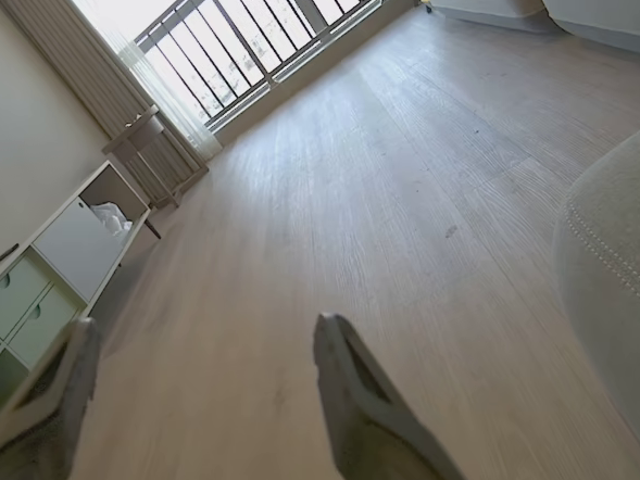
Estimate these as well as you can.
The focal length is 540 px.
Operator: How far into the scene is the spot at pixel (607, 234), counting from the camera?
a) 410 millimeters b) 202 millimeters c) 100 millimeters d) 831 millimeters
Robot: a) 410 millimeters
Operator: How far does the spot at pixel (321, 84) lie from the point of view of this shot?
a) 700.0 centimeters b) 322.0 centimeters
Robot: b) 322.0 centimeters
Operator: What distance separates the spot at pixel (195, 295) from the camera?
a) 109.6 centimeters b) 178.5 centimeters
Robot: b) 178.5 centimeters
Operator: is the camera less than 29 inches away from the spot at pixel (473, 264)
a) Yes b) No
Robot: b) No
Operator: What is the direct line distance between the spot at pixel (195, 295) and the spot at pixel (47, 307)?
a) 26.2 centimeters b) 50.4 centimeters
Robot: b) 50.4 centimeters
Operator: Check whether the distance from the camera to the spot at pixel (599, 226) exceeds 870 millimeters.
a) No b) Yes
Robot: a) No
